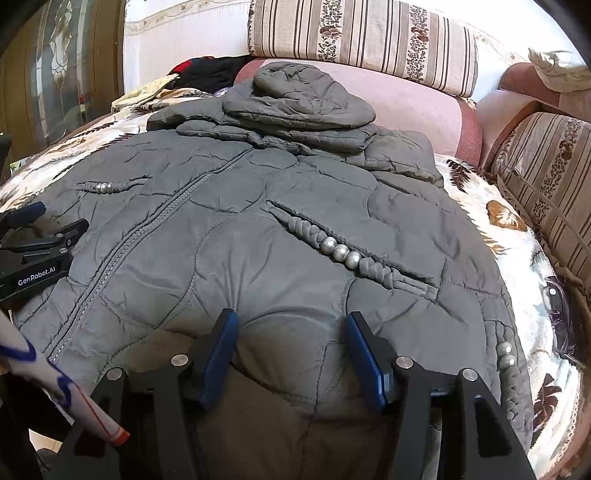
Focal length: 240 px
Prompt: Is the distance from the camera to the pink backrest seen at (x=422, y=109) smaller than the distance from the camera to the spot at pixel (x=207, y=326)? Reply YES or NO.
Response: NO.

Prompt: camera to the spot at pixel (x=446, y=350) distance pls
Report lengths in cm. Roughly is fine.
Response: 9 centimetres.

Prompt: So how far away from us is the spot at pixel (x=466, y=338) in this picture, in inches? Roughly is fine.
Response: 4 inches.

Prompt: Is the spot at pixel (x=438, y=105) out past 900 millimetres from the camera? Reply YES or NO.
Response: NO.

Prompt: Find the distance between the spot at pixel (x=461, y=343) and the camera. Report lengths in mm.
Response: 93 millimetres.

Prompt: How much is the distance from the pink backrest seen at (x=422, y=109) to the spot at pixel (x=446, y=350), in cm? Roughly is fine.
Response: 66 centimetres.

